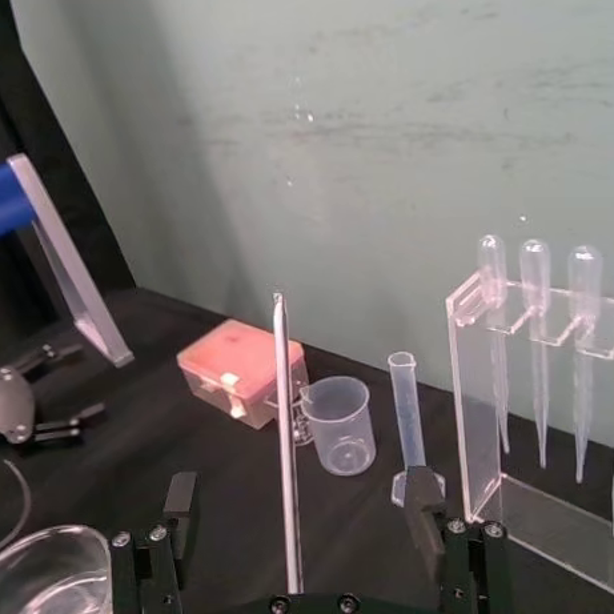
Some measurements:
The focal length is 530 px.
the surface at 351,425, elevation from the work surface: 0.06m.
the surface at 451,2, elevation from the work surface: 0.31m.
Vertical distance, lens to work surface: 0.35m.
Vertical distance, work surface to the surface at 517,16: 0.29m.
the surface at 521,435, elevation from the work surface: 0.00m.
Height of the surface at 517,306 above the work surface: 0.18m.
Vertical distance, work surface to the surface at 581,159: 0.13m.
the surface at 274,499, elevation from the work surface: 0.00m.
